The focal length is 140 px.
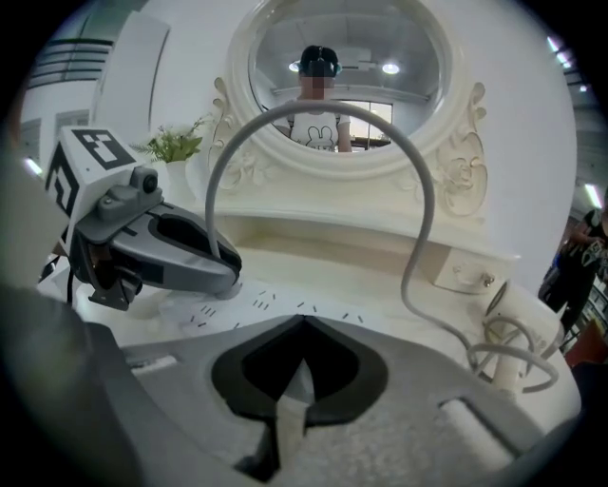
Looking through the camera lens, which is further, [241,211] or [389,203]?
[389,203]

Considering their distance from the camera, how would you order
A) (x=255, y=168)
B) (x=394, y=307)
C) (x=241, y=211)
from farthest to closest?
1. (x=255, y=168)
2. (x=241, y=211)
3. (x=394, y=307)

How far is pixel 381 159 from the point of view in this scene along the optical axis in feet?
0.720

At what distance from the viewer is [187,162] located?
12.12 inches

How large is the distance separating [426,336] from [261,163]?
41.2 cm

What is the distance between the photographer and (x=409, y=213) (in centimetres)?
25.3

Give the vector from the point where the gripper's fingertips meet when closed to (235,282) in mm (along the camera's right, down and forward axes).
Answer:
(-57, -18, 14)

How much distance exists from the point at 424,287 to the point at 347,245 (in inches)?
6.70

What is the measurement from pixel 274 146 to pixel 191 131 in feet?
0.886

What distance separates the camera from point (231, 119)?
0.828 ft

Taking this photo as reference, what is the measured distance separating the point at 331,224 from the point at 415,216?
198 millimetres

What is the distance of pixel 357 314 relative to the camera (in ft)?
0.511

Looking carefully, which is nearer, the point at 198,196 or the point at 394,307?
the point at 394,307

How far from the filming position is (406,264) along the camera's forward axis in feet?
0.813

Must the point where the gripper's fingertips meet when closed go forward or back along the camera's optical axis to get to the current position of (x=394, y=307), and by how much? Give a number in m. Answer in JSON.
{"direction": "forward", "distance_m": 0.054}

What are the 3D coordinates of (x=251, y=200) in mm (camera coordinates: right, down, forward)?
(-137, -109, 340)

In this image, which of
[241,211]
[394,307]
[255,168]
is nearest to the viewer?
[394,307]

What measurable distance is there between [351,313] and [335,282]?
5.9 cm

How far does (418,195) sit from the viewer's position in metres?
0.235

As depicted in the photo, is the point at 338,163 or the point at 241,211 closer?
the point at 241,211

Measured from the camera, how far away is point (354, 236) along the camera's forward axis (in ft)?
0.986

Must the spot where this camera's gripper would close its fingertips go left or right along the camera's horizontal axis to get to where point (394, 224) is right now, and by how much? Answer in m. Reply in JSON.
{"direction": "right", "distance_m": 0.125}

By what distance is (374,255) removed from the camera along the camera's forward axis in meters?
0.276

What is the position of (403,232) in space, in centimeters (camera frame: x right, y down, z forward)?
(12.7, -1.4, 16.6)

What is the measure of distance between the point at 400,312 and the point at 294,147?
0.326 metres

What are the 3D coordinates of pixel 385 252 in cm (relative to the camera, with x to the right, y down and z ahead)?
(17.2, 1.9, 28.6)

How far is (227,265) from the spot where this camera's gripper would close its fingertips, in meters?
0.070
